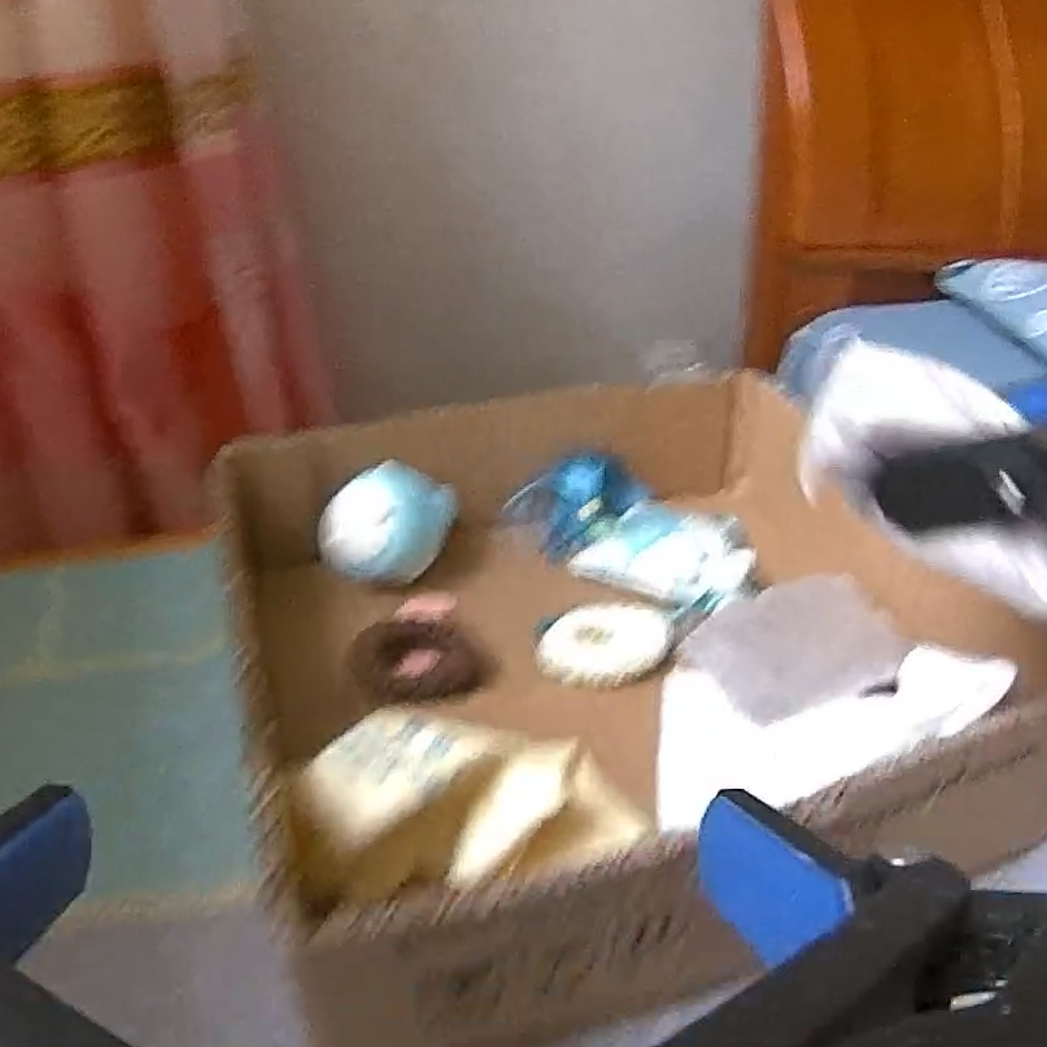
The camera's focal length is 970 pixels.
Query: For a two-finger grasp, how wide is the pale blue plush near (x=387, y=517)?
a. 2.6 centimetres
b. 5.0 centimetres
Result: b. 5.0 centimetres
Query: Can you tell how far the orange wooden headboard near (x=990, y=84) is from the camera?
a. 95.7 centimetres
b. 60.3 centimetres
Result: a. 95.7 centimetres
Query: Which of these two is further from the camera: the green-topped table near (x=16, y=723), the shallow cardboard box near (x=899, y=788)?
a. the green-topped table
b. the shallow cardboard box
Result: a. the green-topped table
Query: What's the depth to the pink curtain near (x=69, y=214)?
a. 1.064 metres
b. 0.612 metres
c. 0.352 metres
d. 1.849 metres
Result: b. 0.612 metres
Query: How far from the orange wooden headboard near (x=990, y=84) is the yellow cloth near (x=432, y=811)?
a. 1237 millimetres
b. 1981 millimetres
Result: a. 1237 millimetres
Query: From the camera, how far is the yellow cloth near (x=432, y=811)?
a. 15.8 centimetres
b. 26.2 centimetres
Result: b. 26.2 centimetres
